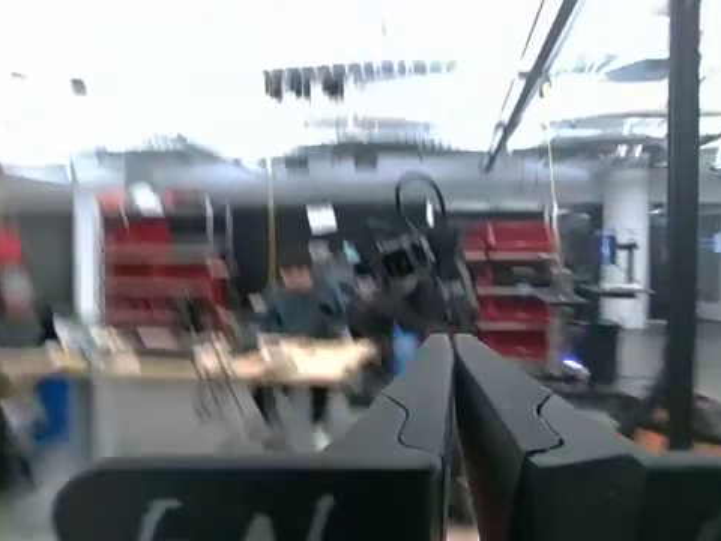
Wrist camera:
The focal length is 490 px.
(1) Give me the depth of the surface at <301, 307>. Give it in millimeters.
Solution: 2884 mm.
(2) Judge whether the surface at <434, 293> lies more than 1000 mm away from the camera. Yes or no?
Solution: No.
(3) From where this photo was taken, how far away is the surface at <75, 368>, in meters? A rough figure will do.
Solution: 2.31 m.
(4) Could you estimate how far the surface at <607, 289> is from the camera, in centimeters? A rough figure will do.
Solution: 394 cm.
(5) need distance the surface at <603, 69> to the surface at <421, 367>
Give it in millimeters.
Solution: 4703 mm.
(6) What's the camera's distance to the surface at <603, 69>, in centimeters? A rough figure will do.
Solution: 395 cm.
